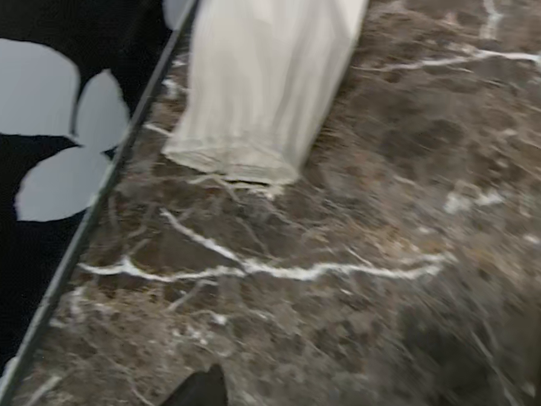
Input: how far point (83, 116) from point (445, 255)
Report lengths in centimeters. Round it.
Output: 34 centimeters
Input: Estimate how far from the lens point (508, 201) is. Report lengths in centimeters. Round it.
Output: 28 centimeters
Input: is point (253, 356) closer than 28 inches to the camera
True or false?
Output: True
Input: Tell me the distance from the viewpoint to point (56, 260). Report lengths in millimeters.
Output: 432 millimeters
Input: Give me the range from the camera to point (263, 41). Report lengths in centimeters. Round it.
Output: 29 centimeters
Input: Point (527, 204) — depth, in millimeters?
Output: 273 millimeters
